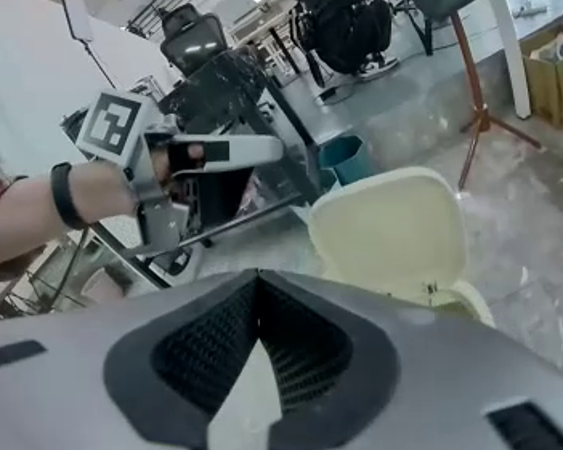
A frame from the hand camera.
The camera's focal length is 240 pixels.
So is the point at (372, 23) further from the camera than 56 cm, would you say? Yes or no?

yes

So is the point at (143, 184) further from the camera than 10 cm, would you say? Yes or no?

yes

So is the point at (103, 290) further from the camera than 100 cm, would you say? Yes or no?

yes

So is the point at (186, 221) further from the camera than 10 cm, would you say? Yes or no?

yes

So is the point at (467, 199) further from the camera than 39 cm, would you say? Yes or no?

yes

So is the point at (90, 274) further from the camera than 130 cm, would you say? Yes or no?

yes

